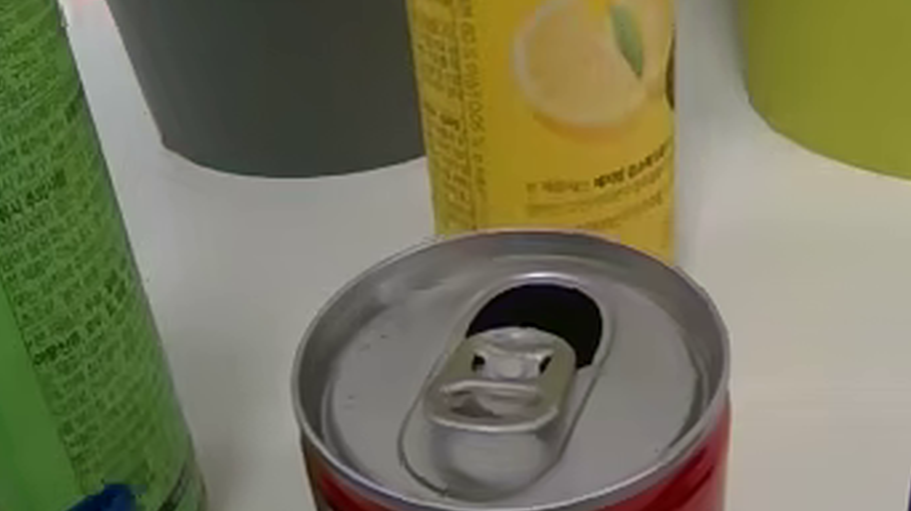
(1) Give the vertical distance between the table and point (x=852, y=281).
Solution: 0.0 centimetres.
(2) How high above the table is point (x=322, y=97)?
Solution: 3.4 centimetres.
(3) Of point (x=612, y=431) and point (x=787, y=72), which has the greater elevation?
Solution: Point (x=612, y=431).
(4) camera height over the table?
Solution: 18.6 centimetres.
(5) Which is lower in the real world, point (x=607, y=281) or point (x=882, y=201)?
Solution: Point (x=882, y=201).
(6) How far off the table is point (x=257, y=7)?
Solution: 6.9 centimetres.
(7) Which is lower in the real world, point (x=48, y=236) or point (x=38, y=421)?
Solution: Point (x=38, y=421).
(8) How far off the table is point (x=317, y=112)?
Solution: 2.8 centimetres.
